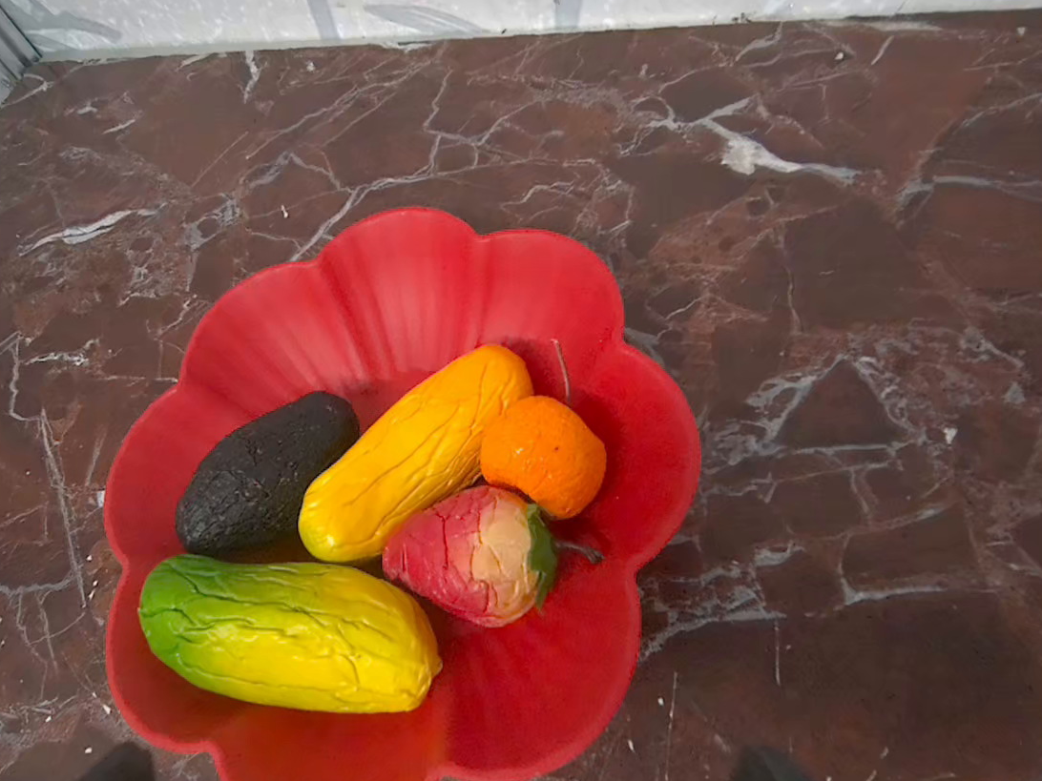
[request] If the red flower-shaped fruit bowl at (347, 323) were laid flat and centered on top of the small orange at (545, 455), would it overhang the edges?
A. no
B. yes
[reply] B
[request] Which one would leave less free room on a small plate if set down on it, the small orange at (545, 455) or the red flower-shaped fruit bowl at (347, 323)?
A. the red flower-shaped fruit bowl
B. the small orange
[reply] A
[request] To widen the gap between the small orange at (545, 455) and the rough dark avocado-like fruit at (239, 506) by moving only the rough dark avocado-like fruit at (239, 506), should it be shoved left or right in the image?
A. right
B. left
[reply] B
[request] In a mirrored, selfie-style preview of this shot, which way from the rough dark avocado-like fruit at (239, 506) is the small orange at (545, 455): right or left?
A. right
B. left
[reply] B
